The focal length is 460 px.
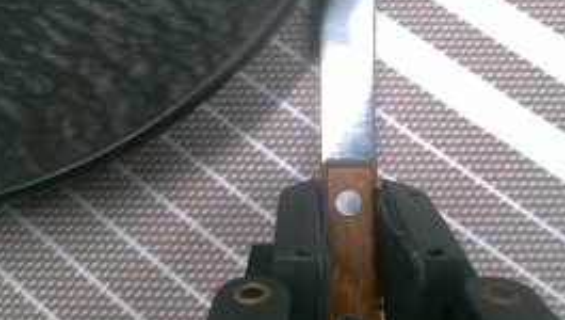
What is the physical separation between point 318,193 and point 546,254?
0.195 ft

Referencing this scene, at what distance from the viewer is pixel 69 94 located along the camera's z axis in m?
0.106

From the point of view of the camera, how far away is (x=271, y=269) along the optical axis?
0.078 m

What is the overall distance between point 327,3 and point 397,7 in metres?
0.028

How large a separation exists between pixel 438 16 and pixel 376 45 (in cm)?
2.1

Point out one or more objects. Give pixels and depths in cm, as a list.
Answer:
- knife [346,152]: 9.8 cm

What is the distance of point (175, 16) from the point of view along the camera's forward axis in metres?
0.110

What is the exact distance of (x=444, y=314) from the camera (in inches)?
2.73

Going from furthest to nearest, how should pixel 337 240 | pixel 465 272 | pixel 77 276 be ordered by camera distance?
pixel 77 276 > pixel 337 240 > pixel 465 272

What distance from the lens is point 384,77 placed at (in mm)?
117

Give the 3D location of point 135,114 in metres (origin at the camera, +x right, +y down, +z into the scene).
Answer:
(-0.031, -0.010, 0.100)

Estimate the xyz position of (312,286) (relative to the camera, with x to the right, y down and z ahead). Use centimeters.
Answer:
(0.5, 2.0, 7.1)

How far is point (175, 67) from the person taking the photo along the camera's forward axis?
103mm

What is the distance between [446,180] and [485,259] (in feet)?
0.069

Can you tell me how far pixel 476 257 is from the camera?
0.353 ft

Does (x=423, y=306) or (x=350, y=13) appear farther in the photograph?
(x=350, y=13)

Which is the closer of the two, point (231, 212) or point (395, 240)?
point (395, 240)

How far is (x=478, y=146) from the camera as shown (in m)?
0.114
